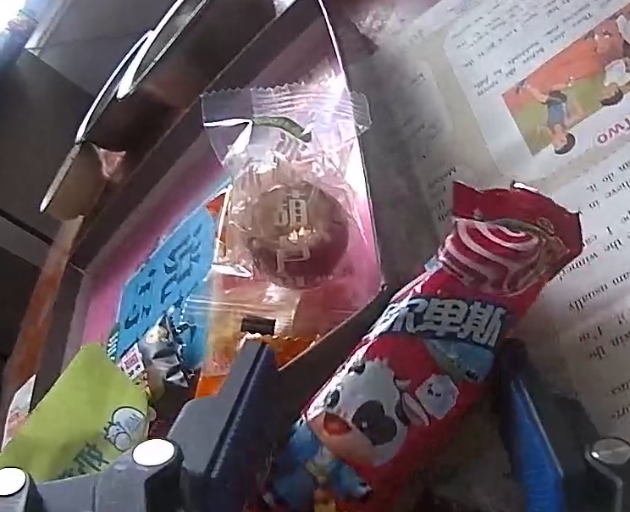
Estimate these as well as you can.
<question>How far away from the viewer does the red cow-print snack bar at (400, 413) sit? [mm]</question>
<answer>~100 mm</answer>
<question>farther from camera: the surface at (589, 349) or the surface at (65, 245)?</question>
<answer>the surface at (65, 245)</answer>
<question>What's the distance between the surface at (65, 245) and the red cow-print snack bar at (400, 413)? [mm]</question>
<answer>~697 mm</answer>
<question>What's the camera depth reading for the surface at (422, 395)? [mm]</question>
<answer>~100 mm</answer>
